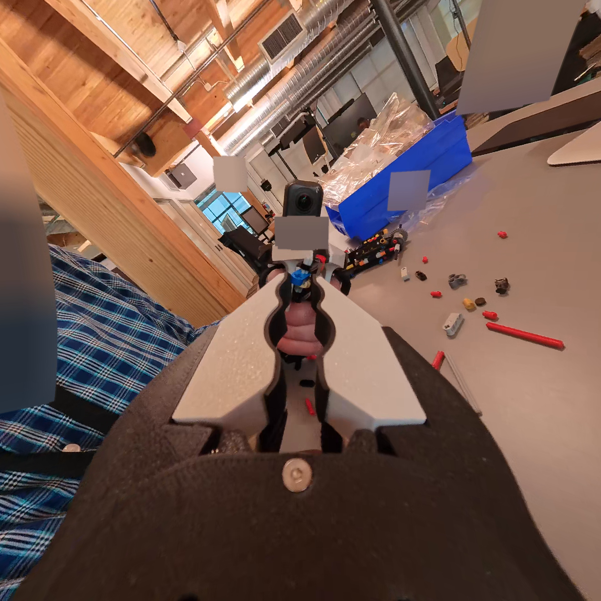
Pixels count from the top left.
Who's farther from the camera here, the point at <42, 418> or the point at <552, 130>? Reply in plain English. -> The point at <552, 130> is the more distant one.
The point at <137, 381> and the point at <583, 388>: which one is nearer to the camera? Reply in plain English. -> The point at <583, 388> is closer.
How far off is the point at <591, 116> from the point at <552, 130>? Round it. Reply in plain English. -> approx 5 cm
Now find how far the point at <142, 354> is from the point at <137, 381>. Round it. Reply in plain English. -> It's about 3 cm.
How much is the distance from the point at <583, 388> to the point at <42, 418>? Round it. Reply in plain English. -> Somewhere around 34 cm.
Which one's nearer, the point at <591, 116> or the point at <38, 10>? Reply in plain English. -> Going with the point at <591, 116>.
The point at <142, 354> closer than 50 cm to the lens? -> yes
